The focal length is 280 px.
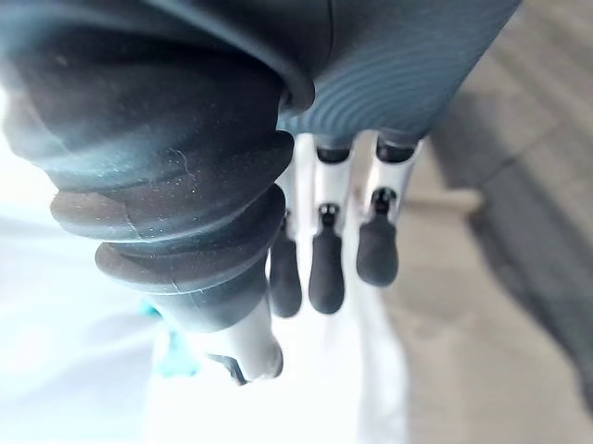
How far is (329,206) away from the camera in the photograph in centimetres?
15.2

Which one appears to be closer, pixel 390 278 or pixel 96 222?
pixel 96 222

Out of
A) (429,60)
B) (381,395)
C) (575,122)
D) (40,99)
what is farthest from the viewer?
(575,122)

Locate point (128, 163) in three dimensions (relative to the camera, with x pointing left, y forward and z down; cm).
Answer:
(2.6, 4.4, -1.1)

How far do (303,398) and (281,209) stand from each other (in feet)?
0.672

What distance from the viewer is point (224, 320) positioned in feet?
0.239

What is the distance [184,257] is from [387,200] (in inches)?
4.14

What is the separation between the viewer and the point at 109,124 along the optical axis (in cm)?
3.9

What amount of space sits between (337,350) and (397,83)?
20.8 cm

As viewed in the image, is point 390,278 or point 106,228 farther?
point 390,278

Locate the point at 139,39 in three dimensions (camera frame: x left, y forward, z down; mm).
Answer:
(22, 40, -28)

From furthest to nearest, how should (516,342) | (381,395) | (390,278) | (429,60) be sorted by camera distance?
(516,342) → (381,395) → (390,278) → (429,60)

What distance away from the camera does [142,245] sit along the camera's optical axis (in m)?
0.055

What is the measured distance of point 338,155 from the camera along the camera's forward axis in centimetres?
13.5

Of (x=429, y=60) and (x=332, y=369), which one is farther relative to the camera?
(x=332, y=369)

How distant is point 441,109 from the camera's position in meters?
0.096

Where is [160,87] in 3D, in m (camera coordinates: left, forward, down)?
(0.019, 0.041, -0.022)

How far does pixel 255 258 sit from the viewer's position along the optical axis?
0.065m

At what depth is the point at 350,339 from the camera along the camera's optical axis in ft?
0.778

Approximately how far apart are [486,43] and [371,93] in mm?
30

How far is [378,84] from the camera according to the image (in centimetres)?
7.8

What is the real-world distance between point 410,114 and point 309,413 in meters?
0.219
